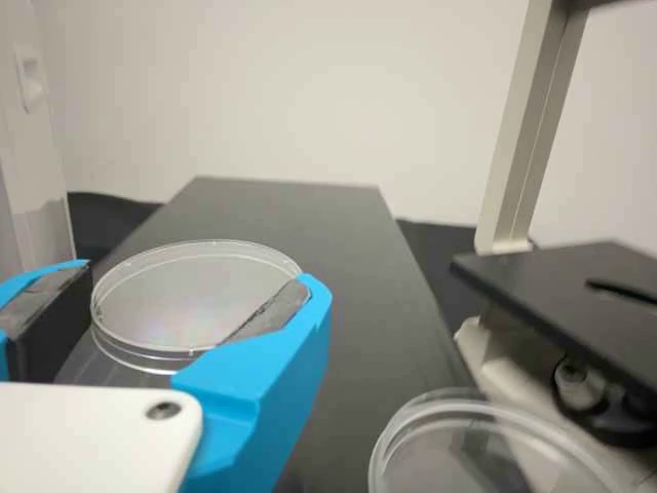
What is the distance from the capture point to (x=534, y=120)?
1.120 feet

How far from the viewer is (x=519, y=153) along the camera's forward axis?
0.349 meters

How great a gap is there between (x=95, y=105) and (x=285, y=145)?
0.345 metres

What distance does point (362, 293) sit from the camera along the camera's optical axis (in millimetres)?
316

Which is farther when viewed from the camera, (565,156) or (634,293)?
(565,156)

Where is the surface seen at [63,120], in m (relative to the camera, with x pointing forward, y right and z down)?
(0.821, -0.482, -0.226)

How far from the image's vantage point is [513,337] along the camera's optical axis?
34.9cm

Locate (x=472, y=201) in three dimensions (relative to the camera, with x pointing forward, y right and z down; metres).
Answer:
(0.858, 0.275, -0.083)

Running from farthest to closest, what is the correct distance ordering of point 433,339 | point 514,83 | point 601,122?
point 601,122 → point 514,83 → point 433,339

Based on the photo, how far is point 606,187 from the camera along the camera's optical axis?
0.813 meters

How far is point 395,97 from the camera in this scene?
2.576 feet

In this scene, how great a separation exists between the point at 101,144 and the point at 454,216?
680mm

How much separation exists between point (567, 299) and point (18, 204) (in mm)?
356

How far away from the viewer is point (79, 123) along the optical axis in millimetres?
824

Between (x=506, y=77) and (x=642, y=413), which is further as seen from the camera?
(x=506, y=77)

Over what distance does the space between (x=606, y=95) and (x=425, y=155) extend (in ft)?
1.000

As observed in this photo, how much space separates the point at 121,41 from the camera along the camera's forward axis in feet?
2.531

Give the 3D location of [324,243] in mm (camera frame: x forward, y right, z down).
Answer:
(397, -4, -1)

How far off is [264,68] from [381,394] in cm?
68.9

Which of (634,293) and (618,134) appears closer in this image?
(634,293)

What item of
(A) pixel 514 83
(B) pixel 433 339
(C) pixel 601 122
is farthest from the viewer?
(C) pixel 601 122

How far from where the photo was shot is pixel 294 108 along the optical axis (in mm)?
800

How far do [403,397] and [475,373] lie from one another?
0.154 meters
